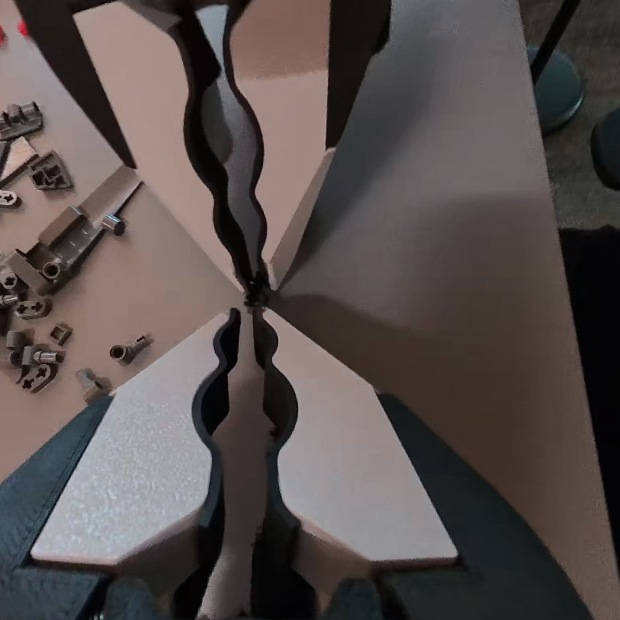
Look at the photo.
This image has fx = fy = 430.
Looking through the camera, the spot at pixel (422, 597) is about 57mm away.
Looking through the camera, the spot at pixel (572, 218) is about 1055mm away.
Looking through the camera, the spot at pixel (92, 230) is about 194mm away.
Looking through the camera, the spot at pixel (327, 463) is about 77mm away.
Looking through the camera, the spot at pixel (211, 197) is about 141mm away.
Looking through the camera, the spot at pixel (539, 572) is about 63mm away.
